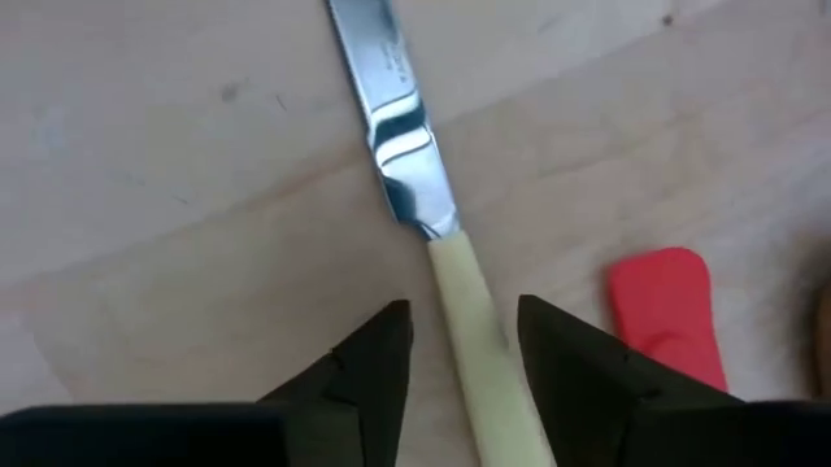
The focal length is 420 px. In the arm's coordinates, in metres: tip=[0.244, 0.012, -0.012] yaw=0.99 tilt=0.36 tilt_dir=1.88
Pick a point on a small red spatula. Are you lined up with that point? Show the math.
Small red spatula: at (665, 311)
Where the gripper would land: (457, 311)
Offset right in the image ≈ 0.056 m
Offset up in the image ≈ -0.002 m
Image right, in the arm's axes = (cos(yaw), sin(yaw)) = (cos(0.99), sin(0.99)) = (0.549, 0.836)
Image up, in the arm's axes = (-sin(yaw), cos(yaw)) = (-0.836, 0.549)
Move = offset right × image right + offset up × image up = 0.056 × (0.549, 0.836) + (-0.002) × (-0.836, 0.549) = (0.032, 0.046) m
Target = tip + move = (0.244, 0.012) + (0.032, 0.046) = (0.276, 0.058) m
Length of the move = √(0.032² + 0.046²) = 0.056 m
Lined up (within 0.02 m)? 0.056 ≥ 0.02, so no
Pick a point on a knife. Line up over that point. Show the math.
Knife: at (435, 247)
Where the gripper would land: (457, 311)
Offset right in the image ≈ -0.006 m
Offset up in the image ≈ 0.016 m
Image right, in the arm's axes = (cos(yaw), sin(yaw)) = (cos(0.99), sin(0.99)) = (0.549, 0.836)
Image up, in the arm's axes = (-sin(yaw), cos(yaw)) = (-0.836, 0.549)
Move = offset right × image right + offset up × image up = -0.006 × (0.549, 0.836) + 0.016 × (-0.836, 0.549) = (-0.017, 0.004) m
Target = tip + move = (0.244, 0.012) + (-0.017, 0.004) = (0.227, 0.016) m
Length of the move = √((-0.017)² + 0.004²) = 0.017 m
Lined up before the move (within 0.02 m)? 0.017 < 0.02, so yes
